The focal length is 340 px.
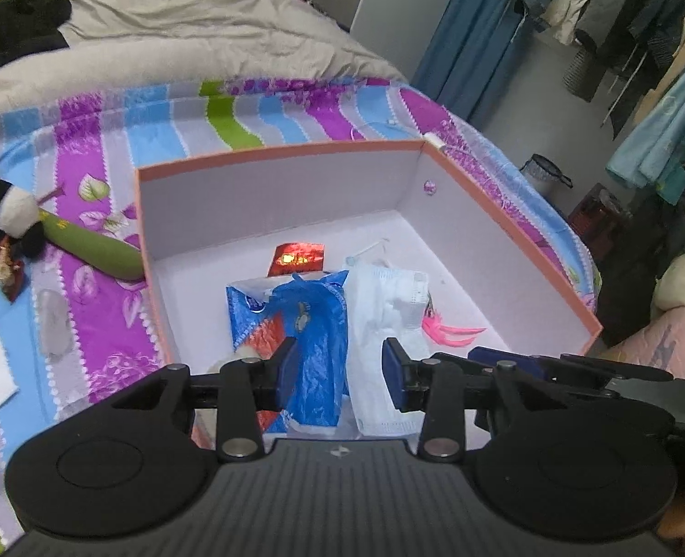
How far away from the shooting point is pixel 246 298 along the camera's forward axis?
29.4 cm

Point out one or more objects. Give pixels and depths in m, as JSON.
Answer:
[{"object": "striped bedspread", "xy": [91, 299], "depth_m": 0.278}]

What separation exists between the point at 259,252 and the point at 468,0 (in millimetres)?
2339

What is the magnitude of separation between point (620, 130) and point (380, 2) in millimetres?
1410

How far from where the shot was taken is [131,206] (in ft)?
1.159

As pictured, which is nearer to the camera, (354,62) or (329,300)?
(329,300)

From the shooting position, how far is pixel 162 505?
0.132ft

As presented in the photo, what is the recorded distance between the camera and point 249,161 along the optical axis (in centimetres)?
30.0

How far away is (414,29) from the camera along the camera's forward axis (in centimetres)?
174.4

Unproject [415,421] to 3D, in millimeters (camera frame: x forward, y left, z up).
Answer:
(276, -64, -125)

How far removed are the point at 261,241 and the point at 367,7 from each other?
1.794 meters

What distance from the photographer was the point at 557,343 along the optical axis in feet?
1.014

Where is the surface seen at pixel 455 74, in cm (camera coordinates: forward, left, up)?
(190.0, -75.4, 134.7)

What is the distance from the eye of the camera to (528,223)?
548mm

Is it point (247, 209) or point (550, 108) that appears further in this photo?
point (550, 108)

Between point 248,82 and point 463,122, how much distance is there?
45.2 centimetres

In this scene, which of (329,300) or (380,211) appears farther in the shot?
(380,211)

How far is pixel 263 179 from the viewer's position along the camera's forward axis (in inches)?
12.80
